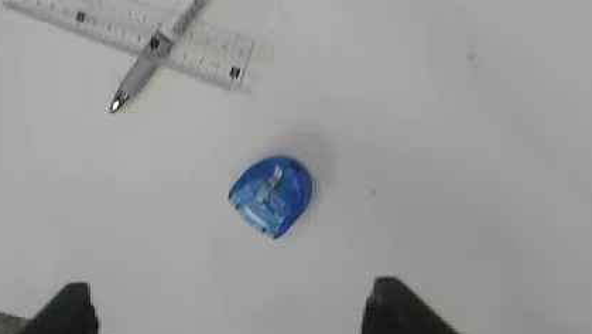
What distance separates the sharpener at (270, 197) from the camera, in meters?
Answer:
0.354 m, roughly.
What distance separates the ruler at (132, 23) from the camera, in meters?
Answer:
0.385 m, roughly.
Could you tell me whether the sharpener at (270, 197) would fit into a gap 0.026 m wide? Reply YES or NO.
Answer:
NO.
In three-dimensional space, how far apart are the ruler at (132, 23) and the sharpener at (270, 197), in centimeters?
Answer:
Approximately 12.5 cm.
